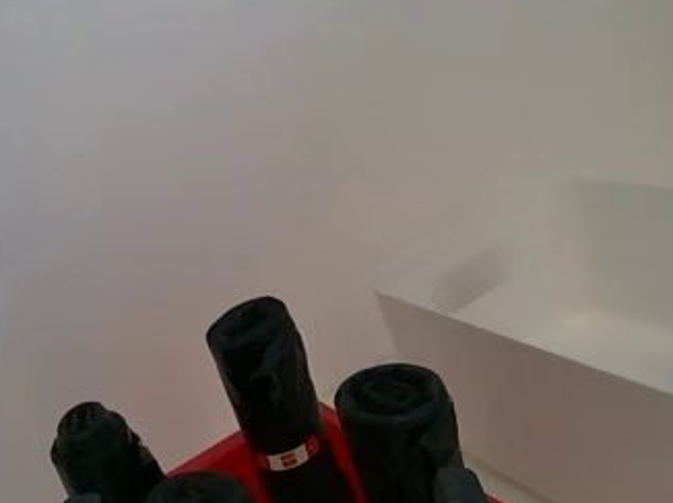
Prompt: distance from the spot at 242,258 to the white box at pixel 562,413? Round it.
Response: Roughly 24 cm

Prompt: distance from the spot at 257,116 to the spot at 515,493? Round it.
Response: Roughly 29 cm

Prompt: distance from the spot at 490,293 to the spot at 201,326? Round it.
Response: Roughly 21 cm

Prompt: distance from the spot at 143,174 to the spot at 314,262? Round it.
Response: Roughly 15 cm

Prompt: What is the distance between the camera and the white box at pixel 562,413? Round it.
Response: Roughly 42 cm

